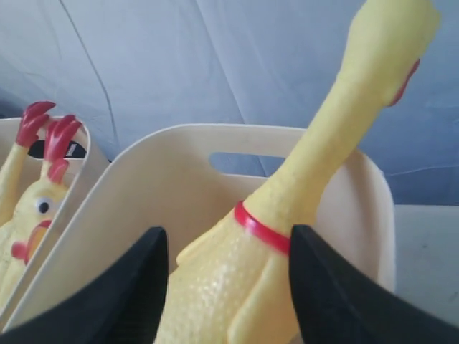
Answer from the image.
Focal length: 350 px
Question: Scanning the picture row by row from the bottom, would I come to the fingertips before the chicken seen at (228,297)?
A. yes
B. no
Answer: B

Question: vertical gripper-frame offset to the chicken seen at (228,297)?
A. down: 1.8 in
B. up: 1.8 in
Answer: A

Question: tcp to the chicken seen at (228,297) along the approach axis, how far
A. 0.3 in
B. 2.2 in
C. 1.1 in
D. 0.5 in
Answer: C

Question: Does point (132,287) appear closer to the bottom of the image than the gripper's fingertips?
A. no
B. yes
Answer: B

